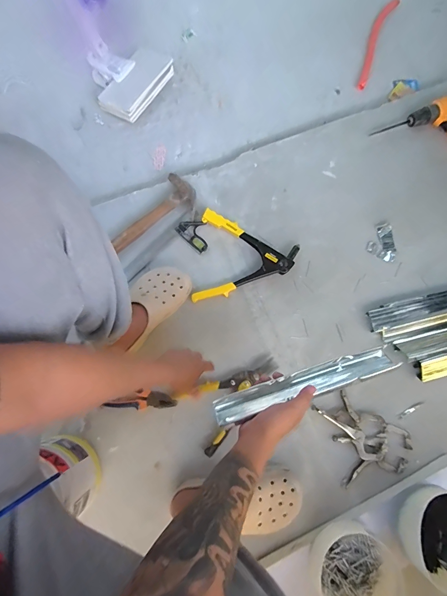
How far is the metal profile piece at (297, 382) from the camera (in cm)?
52.2
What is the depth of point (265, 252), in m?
0.757
